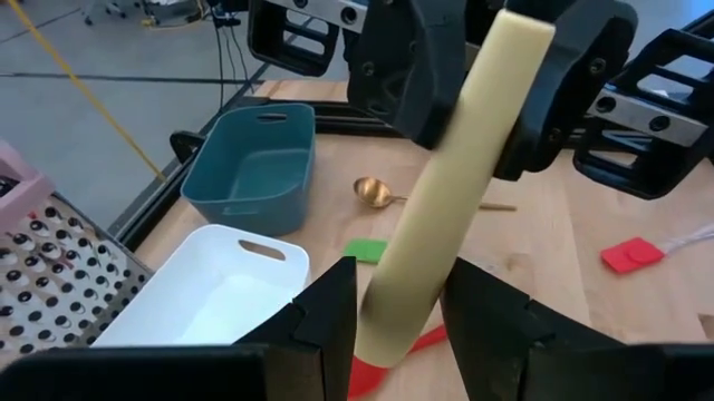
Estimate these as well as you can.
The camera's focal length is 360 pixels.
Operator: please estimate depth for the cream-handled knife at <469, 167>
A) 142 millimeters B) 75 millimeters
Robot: B)
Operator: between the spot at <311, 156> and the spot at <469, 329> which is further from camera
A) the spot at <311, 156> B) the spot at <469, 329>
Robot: A)
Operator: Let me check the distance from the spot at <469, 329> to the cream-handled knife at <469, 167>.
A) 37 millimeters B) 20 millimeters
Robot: A)
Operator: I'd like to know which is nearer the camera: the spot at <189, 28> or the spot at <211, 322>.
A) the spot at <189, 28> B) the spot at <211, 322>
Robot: B)
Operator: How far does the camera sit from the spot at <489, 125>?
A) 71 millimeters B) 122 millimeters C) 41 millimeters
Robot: A)
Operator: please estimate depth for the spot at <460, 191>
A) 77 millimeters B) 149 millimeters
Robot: A)
